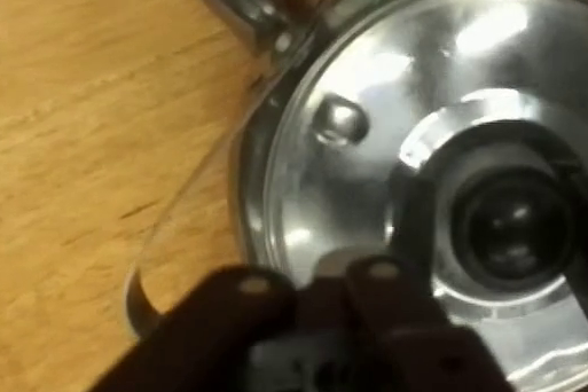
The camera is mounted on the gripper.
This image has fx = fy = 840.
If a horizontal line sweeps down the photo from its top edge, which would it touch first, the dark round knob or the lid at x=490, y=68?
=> the lid
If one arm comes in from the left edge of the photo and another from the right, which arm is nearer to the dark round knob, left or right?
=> right
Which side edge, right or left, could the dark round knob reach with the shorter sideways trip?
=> right
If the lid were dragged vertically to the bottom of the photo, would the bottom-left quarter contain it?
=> no
